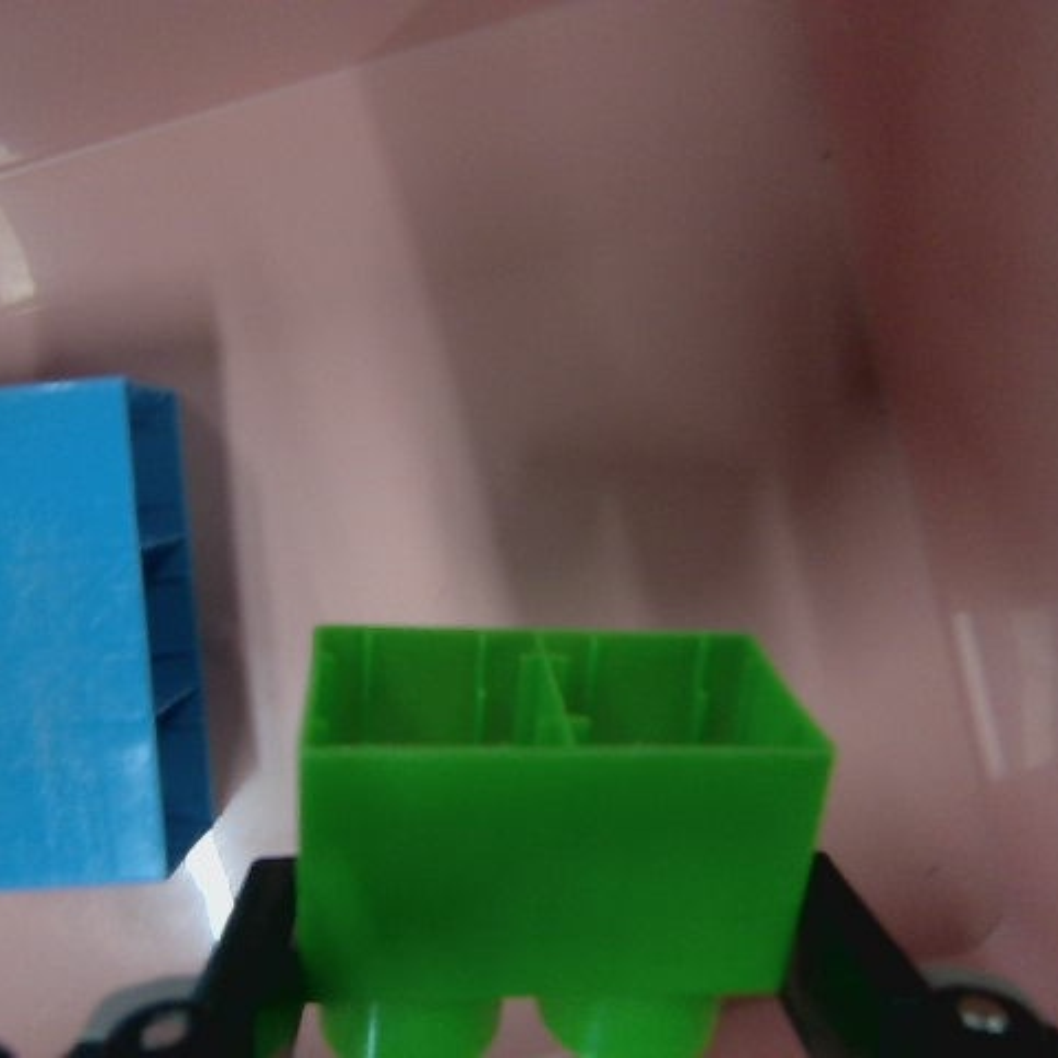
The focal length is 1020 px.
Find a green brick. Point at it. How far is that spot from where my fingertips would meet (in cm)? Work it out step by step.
Where the fingertips would meet: at (536, 900), depth ≈ 16.0 cm
Green brick: at (556, 827), depth ≈ 12.7 cm
Ahead = object depth - fingertip depth = 12.7 - 16.0 = -3.3 cm
Right of the fingertips ≈ 0.0 cm
Down from the fingertips ≈ -2.1 cm
Distance = √(ahead² + right² + down²) = √((-3.3)² + 0.0² + (-2.1)²) = 3.9 cm
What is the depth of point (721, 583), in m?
0.224
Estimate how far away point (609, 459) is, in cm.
22.3
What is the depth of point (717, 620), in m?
0.225
